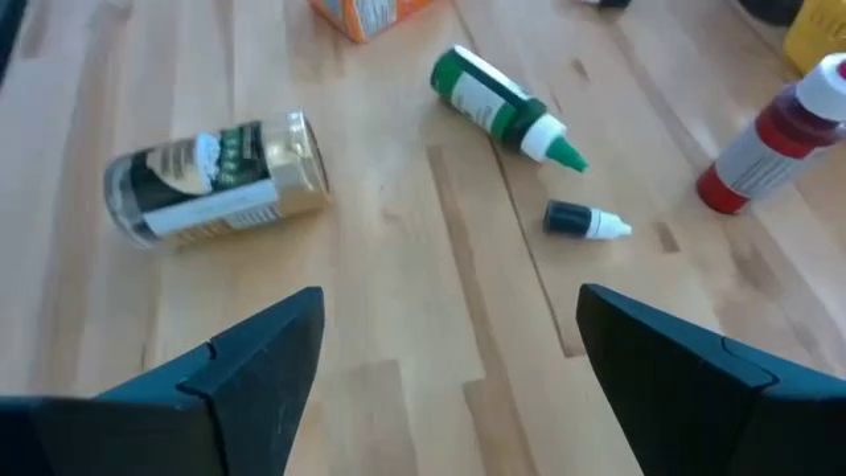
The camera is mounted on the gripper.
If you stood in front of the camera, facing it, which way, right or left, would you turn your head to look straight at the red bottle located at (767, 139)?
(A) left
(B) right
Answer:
(A) left
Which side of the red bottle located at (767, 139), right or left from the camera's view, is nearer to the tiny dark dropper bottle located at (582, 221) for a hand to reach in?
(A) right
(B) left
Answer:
(B) left
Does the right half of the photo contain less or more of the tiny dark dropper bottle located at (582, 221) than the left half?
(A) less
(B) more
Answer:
(B) more
